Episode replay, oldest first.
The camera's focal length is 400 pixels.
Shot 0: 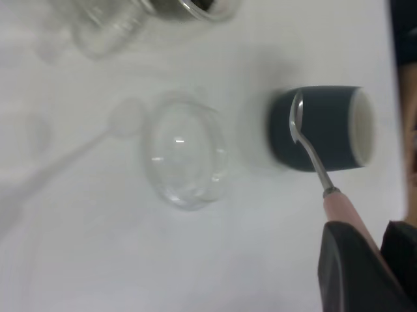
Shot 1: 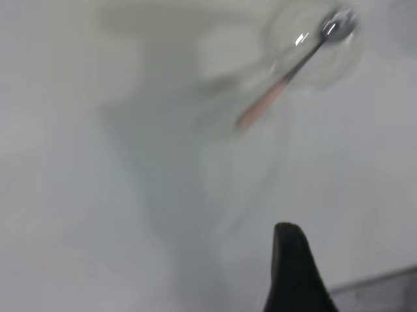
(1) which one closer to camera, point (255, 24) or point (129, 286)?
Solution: Point (255, 24)
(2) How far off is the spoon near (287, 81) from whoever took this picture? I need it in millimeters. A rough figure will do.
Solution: 386 millimetres
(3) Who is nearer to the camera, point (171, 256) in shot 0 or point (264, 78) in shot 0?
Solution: Point (171, 256) in shot 0
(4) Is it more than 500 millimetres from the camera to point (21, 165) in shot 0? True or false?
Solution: False
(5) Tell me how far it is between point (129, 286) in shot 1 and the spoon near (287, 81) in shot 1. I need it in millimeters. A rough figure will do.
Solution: 282 millimetres
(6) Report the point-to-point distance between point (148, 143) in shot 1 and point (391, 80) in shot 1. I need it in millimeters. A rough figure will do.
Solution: 245 millimetres
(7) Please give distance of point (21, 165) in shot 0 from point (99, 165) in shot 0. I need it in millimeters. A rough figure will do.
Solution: 51 millimetres
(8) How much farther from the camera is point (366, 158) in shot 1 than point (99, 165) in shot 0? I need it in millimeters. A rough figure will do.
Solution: 154 millimetres
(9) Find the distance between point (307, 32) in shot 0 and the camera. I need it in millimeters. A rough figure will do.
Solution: 517 millimetres
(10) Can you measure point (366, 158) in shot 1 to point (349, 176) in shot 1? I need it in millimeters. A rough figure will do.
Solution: 25 millimetres
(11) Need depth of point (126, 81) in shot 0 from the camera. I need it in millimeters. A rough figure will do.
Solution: 277 millimetres
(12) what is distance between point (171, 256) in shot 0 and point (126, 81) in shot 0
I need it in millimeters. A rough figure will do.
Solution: 138 millimetres
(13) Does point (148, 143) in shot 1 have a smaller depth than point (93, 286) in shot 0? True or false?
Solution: False
